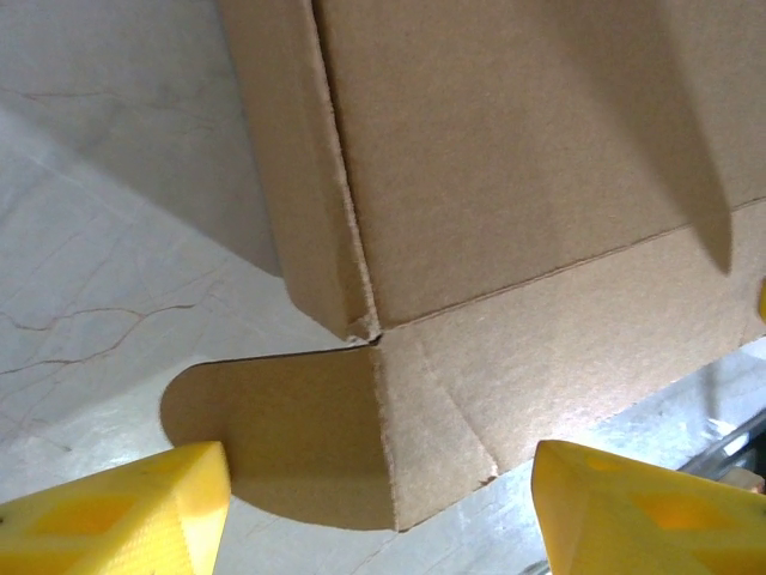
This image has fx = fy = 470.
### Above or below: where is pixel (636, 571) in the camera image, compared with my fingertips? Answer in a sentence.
Pixel (636, 571) appears below the fingertips in the camera image.

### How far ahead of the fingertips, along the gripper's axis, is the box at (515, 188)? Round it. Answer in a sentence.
In the pointing direction, the distance still to close between the jaws and the box at (515, 188) is 2 cm.

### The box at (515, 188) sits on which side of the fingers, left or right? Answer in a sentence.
Relative to the end effector, the box at (515, 188) falls on the right.

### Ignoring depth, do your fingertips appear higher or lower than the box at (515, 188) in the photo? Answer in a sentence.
In the photo, the fingertips appear lower than the box at (515, 188).

